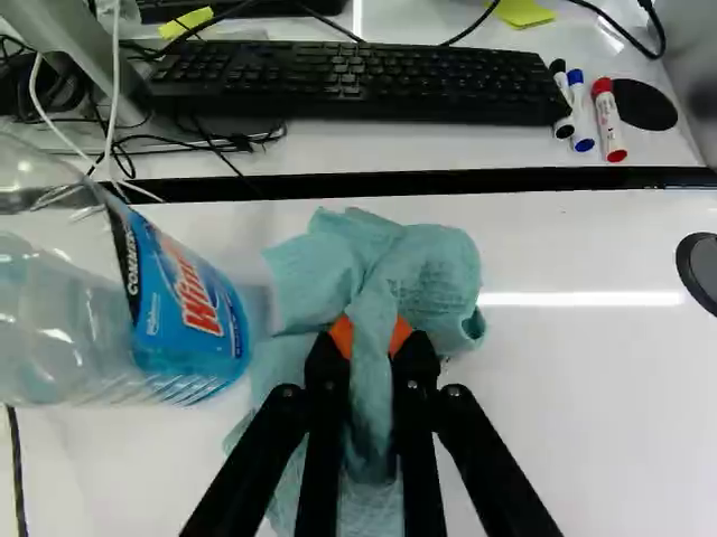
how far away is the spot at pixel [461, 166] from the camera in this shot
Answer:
~27.0 centimetres
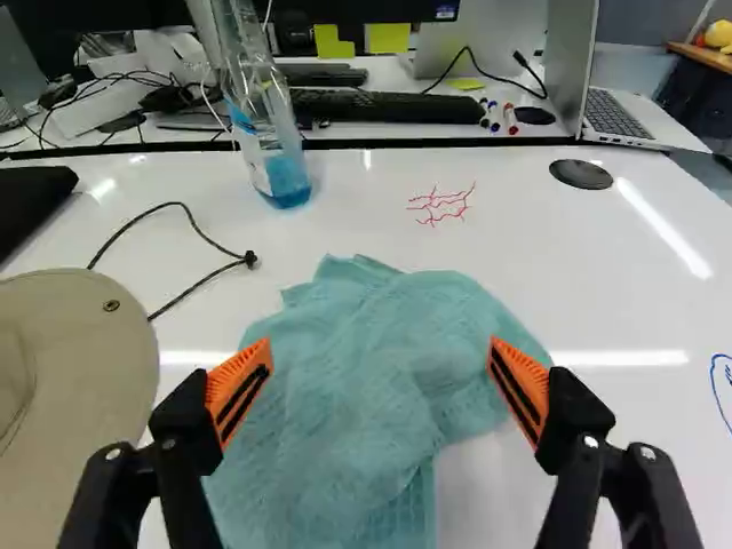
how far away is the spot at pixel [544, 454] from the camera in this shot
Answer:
~11.9 centimetres
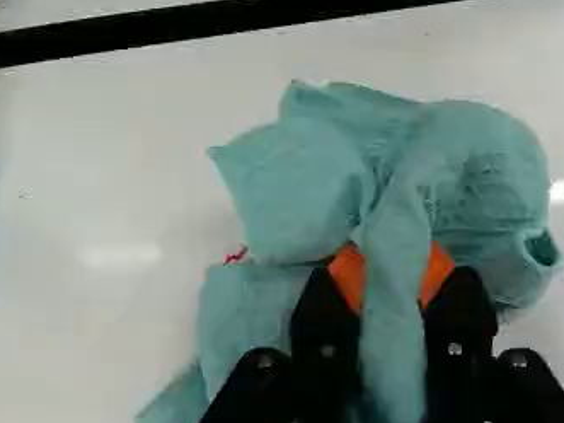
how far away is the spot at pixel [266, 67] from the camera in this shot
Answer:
~26.9 centimetres
